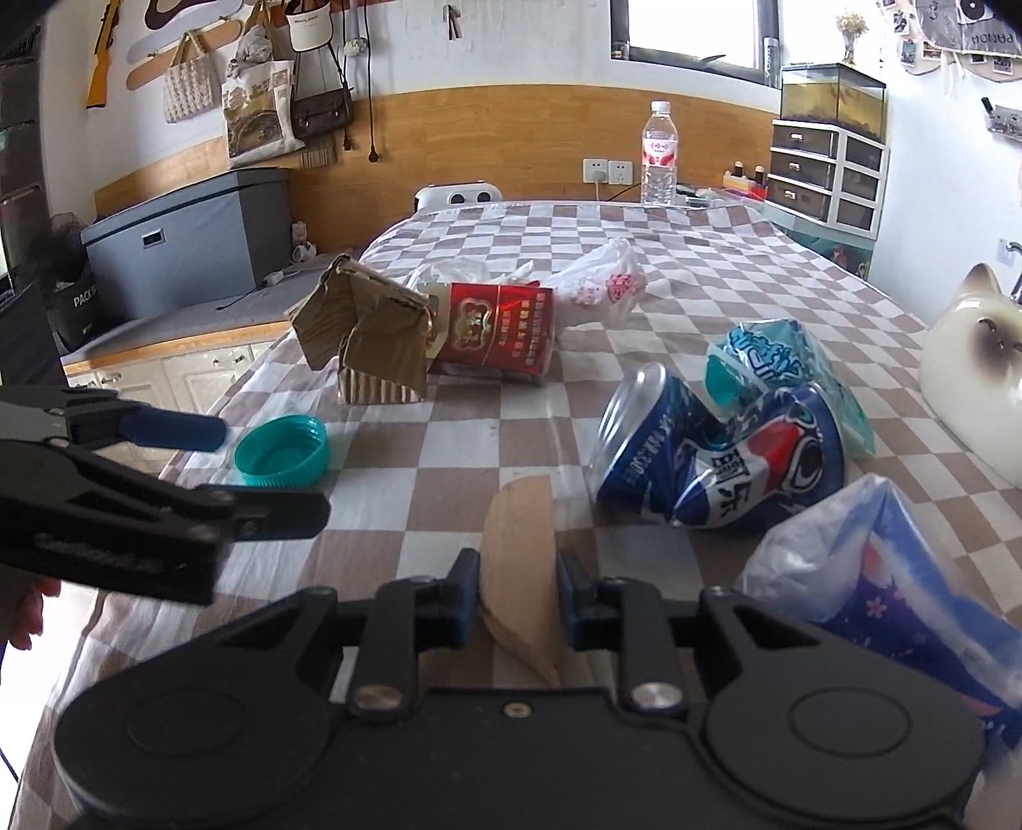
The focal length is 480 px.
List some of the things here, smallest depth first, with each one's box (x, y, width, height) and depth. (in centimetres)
- crushed blue soda can: [586, 363, 260, 169], 15.8 cm
- teal plastic packet: [705, 319, 170, 139], 21.7 cm
- torn brown cardboard: [289, 255, 142, 149], 22.1 cm
- teal plastic cap: [234, 415, 96, 73], 22.4 cm
- clear plastic bag: [398, 239, 248, 92], 26.6 cm
- clear plastic bottle: [641, 101, 38, 105], 64.5 cm
- white drawer organizer: [767, 120, 122, 120], 90.6 cm
- gray storage box: [82, 168, 209, 153], 109.2 cm

